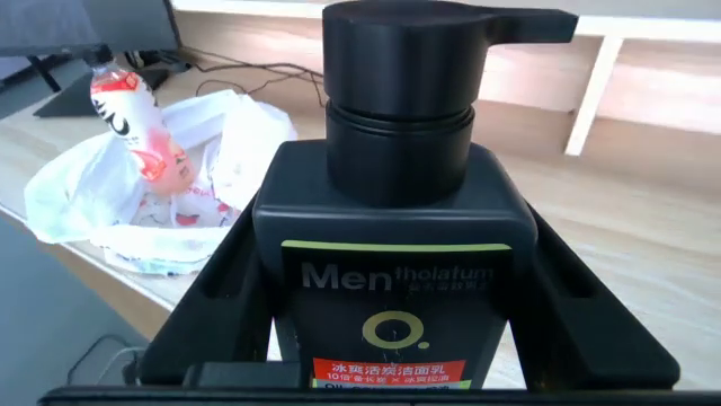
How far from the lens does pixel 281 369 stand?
0.201 ft

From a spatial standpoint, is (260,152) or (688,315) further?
(260,152)

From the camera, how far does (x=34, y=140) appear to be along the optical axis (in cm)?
66.6

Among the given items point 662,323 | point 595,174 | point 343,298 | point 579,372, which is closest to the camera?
point 579,372

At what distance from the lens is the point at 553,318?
0.254 ft

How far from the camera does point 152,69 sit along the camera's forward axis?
786 millimetres

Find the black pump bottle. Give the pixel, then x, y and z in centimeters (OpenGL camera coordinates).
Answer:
[393,259], at (0.8, -1.3, -8.6)

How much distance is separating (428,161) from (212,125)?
21.80 inches

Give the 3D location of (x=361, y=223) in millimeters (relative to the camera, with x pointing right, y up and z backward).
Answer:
(0, -5, -82)

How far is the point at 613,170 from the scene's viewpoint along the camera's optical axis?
1.515 ft

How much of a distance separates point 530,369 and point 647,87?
60.3cm

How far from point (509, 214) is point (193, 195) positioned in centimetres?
50.4

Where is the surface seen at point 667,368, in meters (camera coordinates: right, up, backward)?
(0.054, -0.029, -0.064)

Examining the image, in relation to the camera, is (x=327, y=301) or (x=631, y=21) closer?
(x=327, y=301)

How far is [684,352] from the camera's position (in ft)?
1.052

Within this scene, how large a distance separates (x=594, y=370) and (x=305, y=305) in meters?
0.062

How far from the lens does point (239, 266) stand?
9.2cm

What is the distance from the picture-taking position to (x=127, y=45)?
0.655 metres
